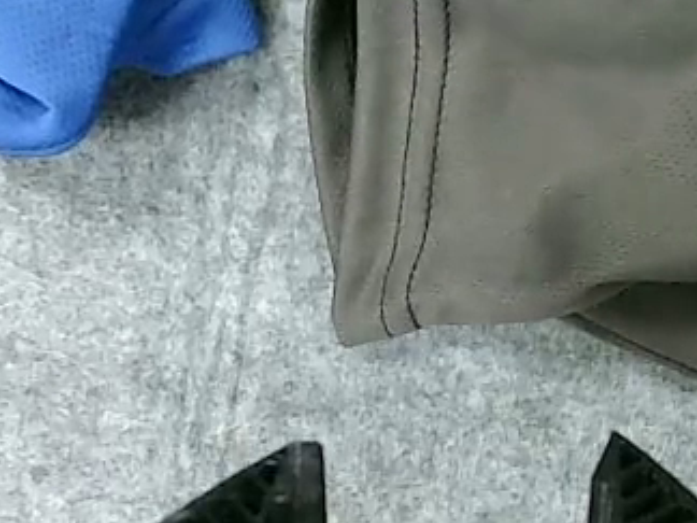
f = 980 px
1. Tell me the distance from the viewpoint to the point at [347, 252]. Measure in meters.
0.212
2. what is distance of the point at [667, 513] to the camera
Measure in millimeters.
112
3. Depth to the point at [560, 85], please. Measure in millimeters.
209
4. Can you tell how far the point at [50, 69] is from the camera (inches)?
7.9
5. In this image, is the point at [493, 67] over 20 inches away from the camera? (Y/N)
N
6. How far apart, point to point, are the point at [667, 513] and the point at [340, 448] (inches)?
5.1
